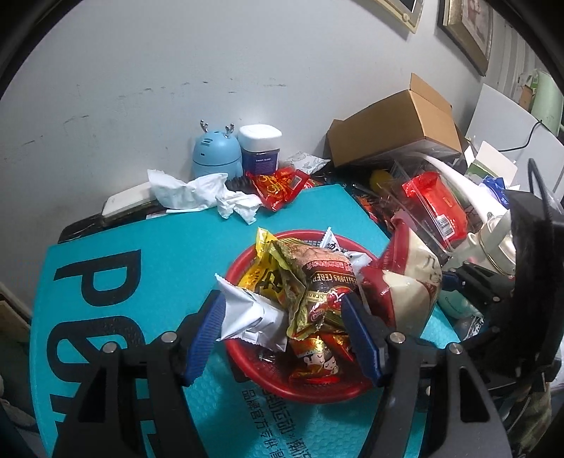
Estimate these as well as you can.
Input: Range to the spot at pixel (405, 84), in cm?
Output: Approximately 40.6 centimetres
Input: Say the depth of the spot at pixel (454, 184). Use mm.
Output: Approximately 270 millimetres
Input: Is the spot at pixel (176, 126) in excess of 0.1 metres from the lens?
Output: Yes
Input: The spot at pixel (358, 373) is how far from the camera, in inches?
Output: Approximately 5.9 inches
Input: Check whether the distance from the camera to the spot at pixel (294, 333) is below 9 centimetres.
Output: No
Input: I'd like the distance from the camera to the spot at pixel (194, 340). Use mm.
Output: Approximately 74 millimetres
